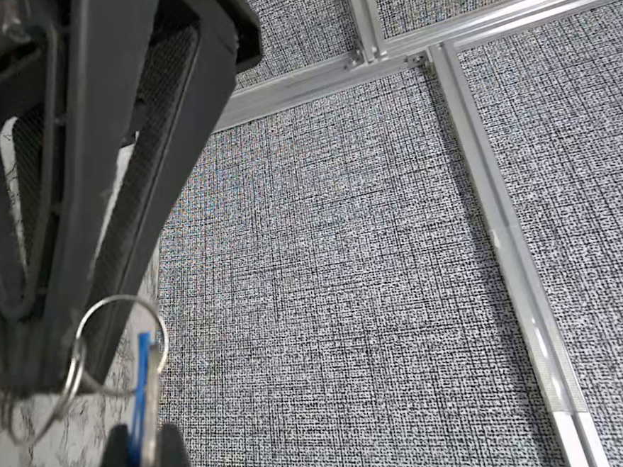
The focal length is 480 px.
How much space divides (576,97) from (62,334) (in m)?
0.772

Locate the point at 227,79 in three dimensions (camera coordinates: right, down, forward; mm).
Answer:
(-20, -36, 115)

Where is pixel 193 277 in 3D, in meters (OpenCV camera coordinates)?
(-0.194, 0.069, 0.779)

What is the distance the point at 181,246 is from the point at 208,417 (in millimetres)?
262

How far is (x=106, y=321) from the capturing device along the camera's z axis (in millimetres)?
90

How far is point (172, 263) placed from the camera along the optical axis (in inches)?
31.46

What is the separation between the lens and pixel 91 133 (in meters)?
0.078

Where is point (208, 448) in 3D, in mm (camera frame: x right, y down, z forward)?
(-144, 276, 674)

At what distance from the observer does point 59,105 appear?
8.0 centimetres

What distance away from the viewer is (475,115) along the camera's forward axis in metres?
0.736

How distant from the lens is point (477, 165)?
0.713 meters

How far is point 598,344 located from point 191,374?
1.554 ft

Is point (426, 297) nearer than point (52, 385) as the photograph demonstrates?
No

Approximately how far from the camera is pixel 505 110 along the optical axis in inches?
29.64

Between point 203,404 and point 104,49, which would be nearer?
point 104,49

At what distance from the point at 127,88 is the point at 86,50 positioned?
0.038ft

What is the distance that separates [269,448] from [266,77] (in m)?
0.546

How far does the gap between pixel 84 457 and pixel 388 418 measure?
35.8cm

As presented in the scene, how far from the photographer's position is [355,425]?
0.652m

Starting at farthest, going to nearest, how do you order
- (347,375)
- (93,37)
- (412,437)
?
1. (347,375)
2. (412,437)
3. (93,37)

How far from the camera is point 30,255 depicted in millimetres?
84

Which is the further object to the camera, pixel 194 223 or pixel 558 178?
pixel 194 223

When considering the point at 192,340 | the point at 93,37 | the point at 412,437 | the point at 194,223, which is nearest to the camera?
the point at 93,37
